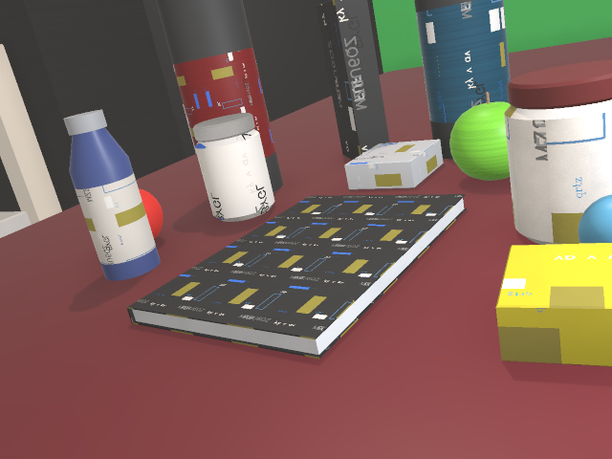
From the jar at x=233, y=167 to the bottle at x=110, y=199 it is 12.9 centimeters.
From the book at x=302, y=272 to the box at x=394, y=164 it is 21.3 centimeters.
From the spot at x=274, y=297 to the spot at x=168, y=360 it is 7.2 centimeters.
From the spot at x=487, y=170 to the spot at x=336, y=400 it is 30.6 centimeters.
